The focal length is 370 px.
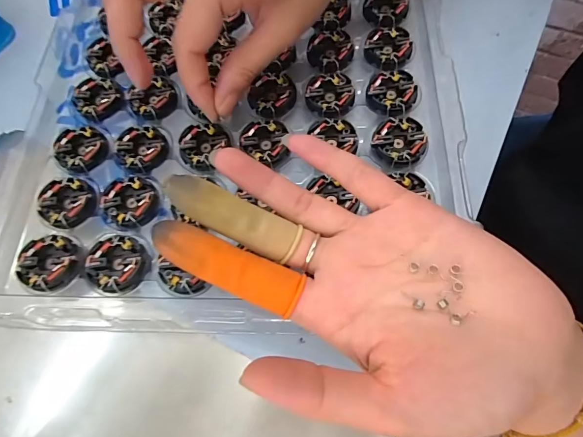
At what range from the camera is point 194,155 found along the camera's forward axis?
22.7 centimetres

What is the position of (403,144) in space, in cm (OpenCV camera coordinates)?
(6.9, -4.5, 22.5)

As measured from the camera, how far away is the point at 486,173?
227mm

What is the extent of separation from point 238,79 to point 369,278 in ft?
0.434

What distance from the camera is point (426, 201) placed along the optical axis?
16.4cm

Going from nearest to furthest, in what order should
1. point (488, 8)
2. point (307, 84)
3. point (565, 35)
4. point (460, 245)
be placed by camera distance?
point (460, 245) < point (307, 84) < point (488, 8) < point (565, 35)

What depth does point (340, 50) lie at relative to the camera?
25.1cm

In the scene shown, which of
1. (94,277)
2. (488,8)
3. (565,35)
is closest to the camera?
(94,277)

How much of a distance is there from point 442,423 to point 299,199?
0.102m

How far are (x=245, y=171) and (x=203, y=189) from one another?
2.0 cm

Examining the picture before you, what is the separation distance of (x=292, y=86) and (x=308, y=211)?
111mm

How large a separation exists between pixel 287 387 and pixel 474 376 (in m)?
0.066

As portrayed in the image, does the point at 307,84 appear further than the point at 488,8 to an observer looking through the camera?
No

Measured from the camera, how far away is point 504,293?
14.1 cm

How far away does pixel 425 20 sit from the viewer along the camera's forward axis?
264 millimetres

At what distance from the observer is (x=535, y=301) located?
139 millimetres

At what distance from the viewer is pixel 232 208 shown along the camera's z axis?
154mm

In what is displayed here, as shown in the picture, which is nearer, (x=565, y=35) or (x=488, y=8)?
(x=488, y=8)

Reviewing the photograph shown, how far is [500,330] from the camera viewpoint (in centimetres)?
13.4

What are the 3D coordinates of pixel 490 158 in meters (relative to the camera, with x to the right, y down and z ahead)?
(0.125, -0.038, 0.230)

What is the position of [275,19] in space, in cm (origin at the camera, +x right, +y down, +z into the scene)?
(-0.9, -10.5, 19.4)

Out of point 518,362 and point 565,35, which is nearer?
point 518,362

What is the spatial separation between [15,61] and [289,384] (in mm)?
429
